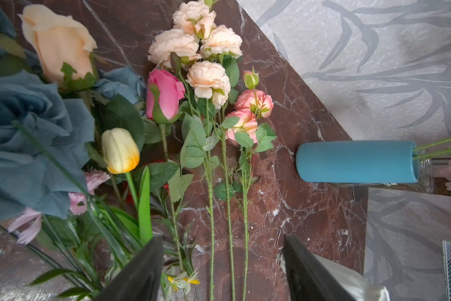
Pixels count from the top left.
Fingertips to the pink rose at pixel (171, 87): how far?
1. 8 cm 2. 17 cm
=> 2. 17 cm
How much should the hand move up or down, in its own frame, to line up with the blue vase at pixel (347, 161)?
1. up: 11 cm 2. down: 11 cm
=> 2. down: 11 cm
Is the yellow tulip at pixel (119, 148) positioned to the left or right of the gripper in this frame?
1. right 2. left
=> 2. left
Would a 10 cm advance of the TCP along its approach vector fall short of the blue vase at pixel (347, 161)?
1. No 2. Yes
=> 2. Yes
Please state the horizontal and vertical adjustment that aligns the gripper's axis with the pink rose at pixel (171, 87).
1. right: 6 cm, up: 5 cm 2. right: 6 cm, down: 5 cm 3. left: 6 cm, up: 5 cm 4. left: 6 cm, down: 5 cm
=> 3. left: 6 cm, up: 5 cm
